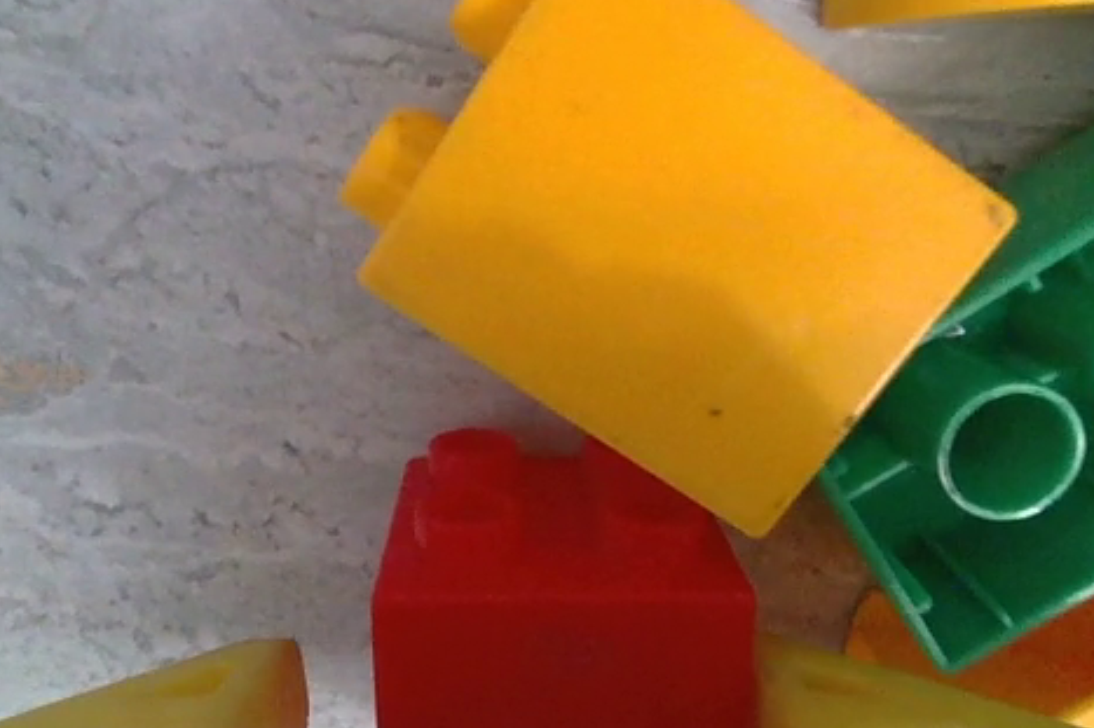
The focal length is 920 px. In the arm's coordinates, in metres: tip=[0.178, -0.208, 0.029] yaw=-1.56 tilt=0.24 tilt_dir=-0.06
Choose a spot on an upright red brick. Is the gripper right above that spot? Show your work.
Upright red brick: at (565, 682)
Going straight down, the gripper lands at: (507, 688)
Offset right in the image: about 0.005 m
Offset up in the image: about 0.009 m
Image right, in the arm's axes = (cos(yaw), sin(yaw)) = (cos(-1.56), sin(-1.56)) = (0.011, -1.000)
Image up, in the arm's axes = (-sin(yaw), cos(yaw)) = (1.000, 0.011)
Move = offset right * image right + offset up * image up = 0.005 * (0.011, -1.000) + 0.009 * (1.000, 0.011) = (0.009, -0.005) m
Goal = tip + move = (0.178, -0.208) + (0.009, -0.005) = (0.187, -0.213) m
Distance to move = sqrt(0.009^2 + (-0.005)^2) = 0.010 m
Lined up (within 0.02 m)? 0.010 < 0.02, so yes
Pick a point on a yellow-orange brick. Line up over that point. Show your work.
Yellow-orange brick: at (682, 225)
Going straight down, the gripper lands at: (507, 688)
Offset right in the image: about 0.013 m
Offset up in the image: about 0.048 m
Image right, in the arm's axes = (cos(yaw), sin(yaw)) = (cos(-1.56), sin(-1.56)) = (0.011, -1.000)
Image up, in the arm's axes = (-sin(yaw), cos(yaw)) = (1.000, 0.011)
Move = offset right * image right + offset up * image up = 0.013 * (0.011, -1.000) + 0.048 * (1.000, 0.011) = (0.048, -0.012) m
Goal = tip + move = (0.178, -0.208) + (0.048, -0.012) = (0.226, -0.220) m
Distance to move = sqrt(0.048^2 + (-0.012)^2) = 0.049 m
Already lined up (within 0.02 m)? 0.049 >= 0.02, so no
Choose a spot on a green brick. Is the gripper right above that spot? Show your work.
Green brick: at (1069, 413)
Going straight down, the gripper lands at: (507, 688)
Offset right in the image: about 0.049 m
Offset up in the image: about 0.030 m
Image right, in the arm's axes = (cos(yaw), sin(yaw)) = (cos(-1.56), sin(-1.56)) = (0.011, -1.000)
Image up, in the arm's axes = (-sin(yaw), cos(yaw)) = (1.000, 0.011)
Move = offset right * image right + offset up * image up = 0.049 * (0.011, -1.000) + 0.030 * (1.000, 0.011) = (0.031, -0.049) m
Goal = tip + move = (0.178, -0.208) + (0.031, -0.049) = (0.209, -0.257) m
Distance to move = sqrt(0.031^2 + (-0.049)^2) = 0.058 m
Lined up (within 0.02 m)? 0.058 >= 0.02, so no
